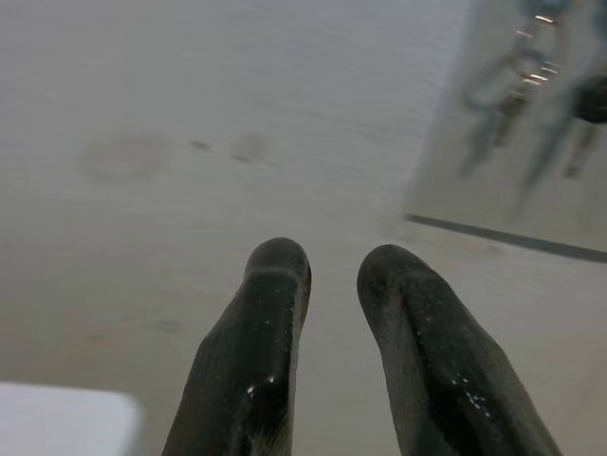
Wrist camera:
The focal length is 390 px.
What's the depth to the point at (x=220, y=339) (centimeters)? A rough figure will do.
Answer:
about 6 centimeters
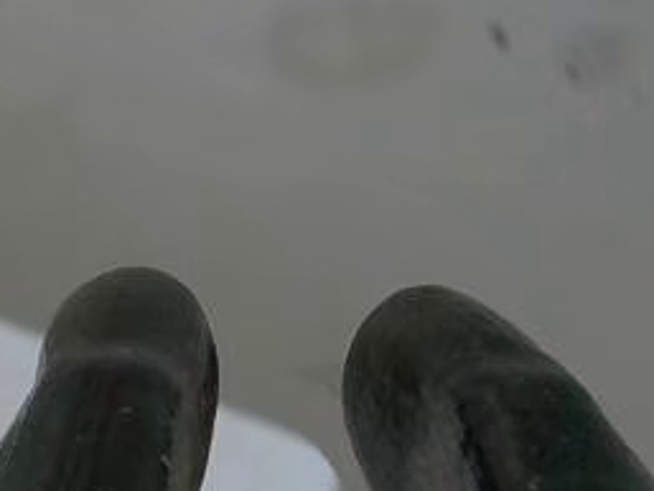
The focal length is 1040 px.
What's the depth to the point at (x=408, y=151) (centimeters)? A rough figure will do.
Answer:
about 47 centimeters
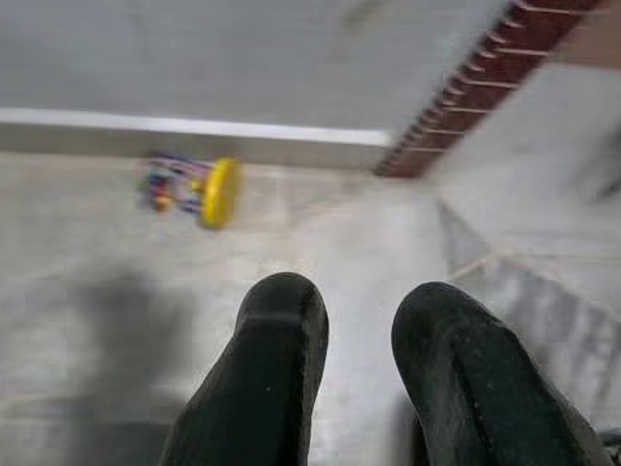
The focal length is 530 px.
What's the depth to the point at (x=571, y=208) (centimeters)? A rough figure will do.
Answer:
about 80 centimeters
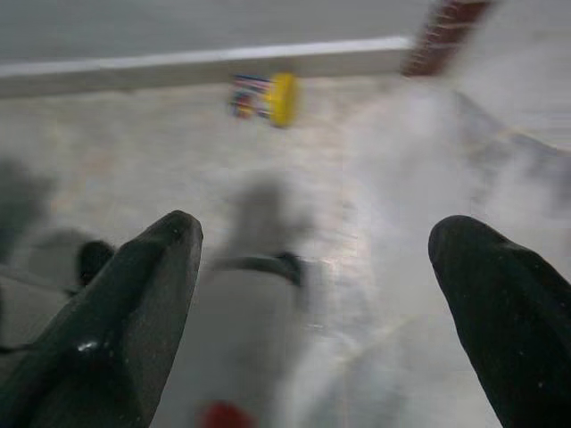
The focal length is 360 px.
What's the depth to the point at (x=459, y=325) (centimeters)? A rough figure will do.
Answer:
about 9 centimeters
